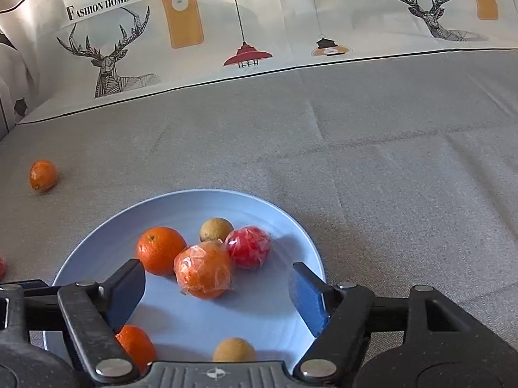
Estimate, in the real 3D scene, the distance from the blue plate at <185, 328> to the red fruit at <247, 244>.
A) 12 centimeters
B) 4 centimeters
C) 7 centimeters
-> C
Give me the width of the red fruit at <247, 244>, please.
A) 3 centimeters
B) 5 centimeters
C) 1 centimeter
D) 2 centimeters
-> A
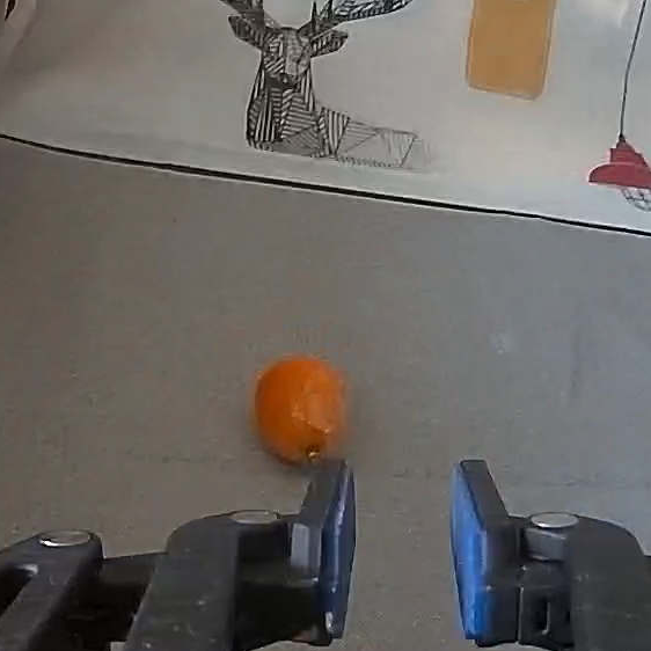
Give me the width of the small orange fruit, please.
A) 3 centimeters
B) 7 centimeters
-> A
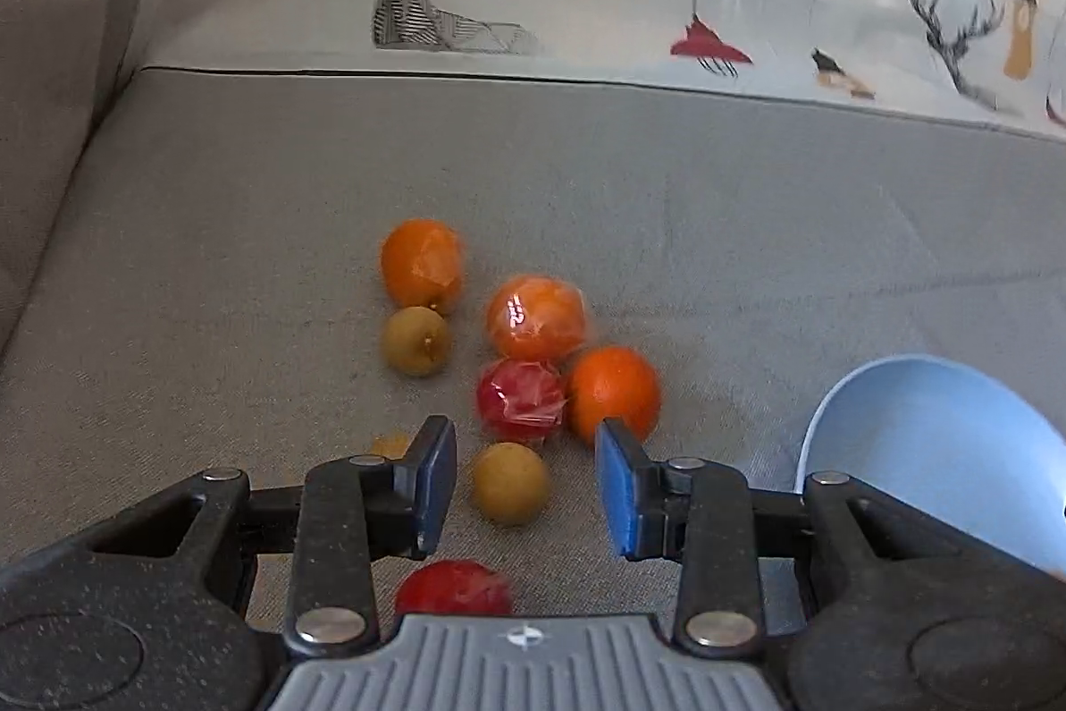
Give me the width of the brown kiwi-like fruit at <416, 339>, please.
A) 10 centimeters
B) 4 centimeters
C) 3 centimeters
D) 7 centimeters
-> C
